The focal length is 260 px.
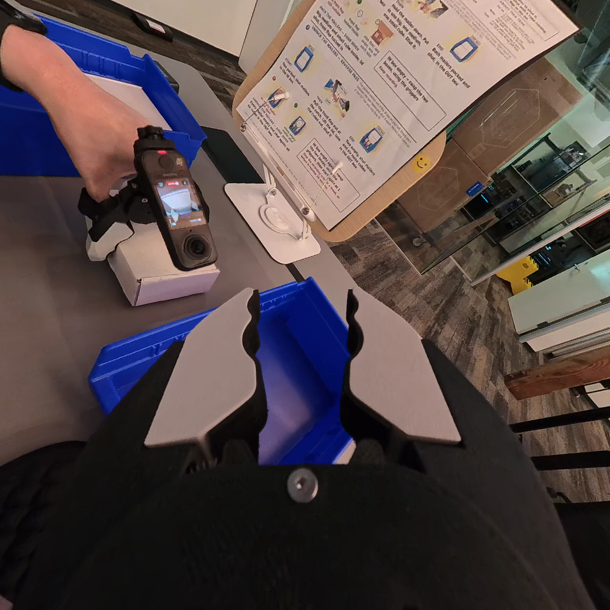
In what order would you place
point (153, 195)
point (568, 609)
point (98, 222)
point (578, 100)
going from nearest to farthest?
point (568, 609) → point (153, 195) → point (98, 222) → point (578, 100)

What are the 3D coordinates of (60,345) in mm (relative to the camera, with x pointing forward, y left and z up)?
(285, 267, -44)

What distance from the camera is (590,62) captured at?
13.110ft

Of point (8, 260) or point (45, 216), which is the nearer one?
point (8, 260)

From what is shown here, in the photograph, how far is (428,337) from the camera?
2161 mm

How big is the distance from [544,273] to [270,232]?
587.0 centimetres

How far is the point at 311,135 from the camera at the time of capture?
42.7cm

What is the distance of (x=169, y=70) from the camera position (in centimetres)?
68.7

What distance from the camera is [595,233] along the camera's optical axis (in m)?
4.052

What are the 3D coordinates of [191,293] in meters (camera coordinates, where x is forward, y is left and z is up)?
(0.388, 0.169, 0.018)

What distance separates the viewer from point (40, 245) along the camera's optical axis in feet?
1.055

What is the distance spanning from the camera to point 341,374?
42.3cm

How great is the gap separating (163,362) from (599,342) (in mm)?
5054

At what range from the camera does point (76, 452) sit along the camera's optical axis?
0.237m

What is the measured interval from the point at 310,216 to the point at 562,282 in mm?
4726

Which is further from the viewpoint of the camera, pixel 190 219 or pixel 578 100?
pixel 578 100

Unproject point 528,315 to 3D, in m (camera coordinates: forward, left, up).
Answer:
(3.590, -3.134, -0.140)

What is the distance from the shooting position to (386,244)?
2676mm

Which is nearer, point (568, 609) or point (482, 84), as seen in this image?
point (568, 609)

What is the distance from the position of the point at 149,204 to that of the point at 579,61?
694.8cm

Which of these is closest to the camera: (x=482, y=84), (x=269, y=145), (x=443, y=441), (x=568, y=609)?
(x=568, y=609)

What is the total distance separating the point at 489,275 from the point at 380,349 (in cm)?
410.1

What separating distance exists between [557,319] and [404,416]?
4.433 metres
